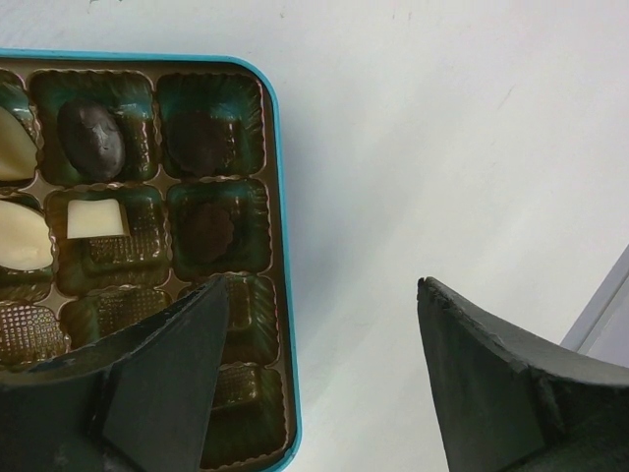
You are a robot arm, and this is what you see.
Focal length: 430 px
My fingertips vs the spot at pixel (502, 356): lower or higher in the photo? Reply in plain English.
In the photo, the fingertips appear higher than the spot at pixel (502, 356).

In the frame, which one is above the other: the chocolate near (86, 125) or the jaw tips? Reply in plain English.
The chocolate near (86, 125) appears above the jaw tips in the frame.

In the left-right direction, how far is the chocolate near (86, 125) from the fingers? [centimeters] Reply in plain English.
The left-right offset of the chocolate near (86, 125) with respect to the end effector is 9.7 centimetres left.

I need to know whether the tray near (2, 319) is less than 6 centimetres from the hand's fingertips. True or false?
false

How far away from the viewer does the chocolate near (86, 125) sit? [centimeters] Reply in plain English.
The chocolate near (86, 125) lies at roughly 17.4 centimetres from the camera.

